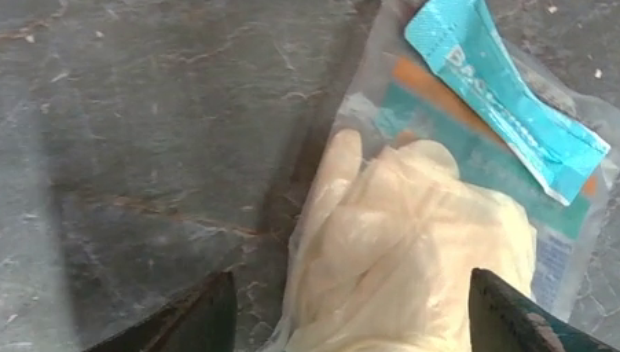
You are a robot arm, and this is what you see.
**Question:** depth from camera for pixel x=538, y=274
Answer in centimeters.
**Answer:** I'd estimate 17.9 cm.

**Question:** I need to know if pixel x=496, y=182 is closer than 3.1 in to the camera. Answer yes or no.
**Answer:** No.

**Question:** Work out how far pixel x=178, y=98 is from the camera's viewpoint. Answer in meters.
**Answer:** Roughly 0.152 m.

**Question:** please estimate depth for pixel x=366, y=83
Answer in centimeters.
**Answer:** The depth is 16.5 cm.

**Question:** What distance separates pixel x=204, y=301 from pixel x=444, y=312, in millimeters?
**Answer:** ~69 mm

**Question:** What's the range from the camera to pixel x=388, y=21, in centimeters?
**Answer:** Depth: 16.7 cm.

